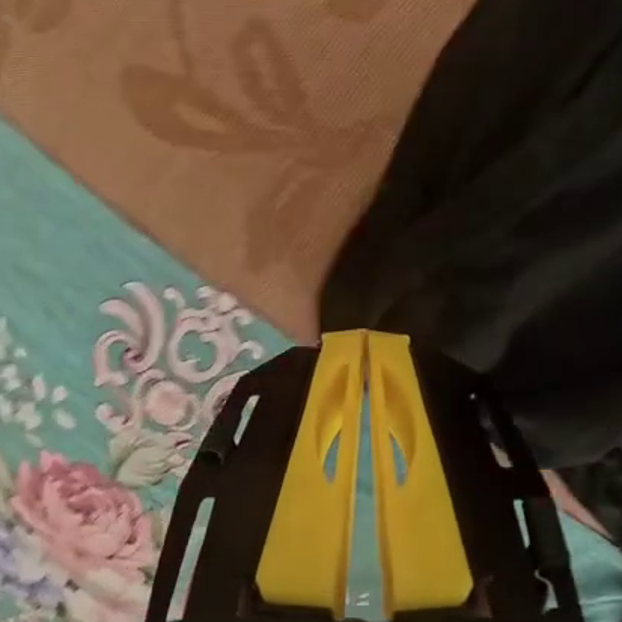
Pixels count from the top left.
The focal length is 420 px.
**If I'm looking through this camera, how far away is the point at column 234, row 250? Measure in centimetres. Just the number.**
25.1

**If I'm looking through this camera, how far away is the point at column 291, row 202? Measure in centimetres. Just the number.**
24.5

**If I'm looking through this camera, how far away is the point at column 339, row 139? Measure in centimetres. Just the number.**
23.6

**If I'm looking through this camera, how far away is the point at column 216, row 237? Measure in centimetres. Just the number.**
25.0

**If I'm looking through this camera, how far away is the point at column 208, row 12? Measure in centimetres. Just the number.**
22.4

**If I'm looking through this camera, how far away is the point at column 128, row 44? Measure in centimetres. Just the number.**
23.0

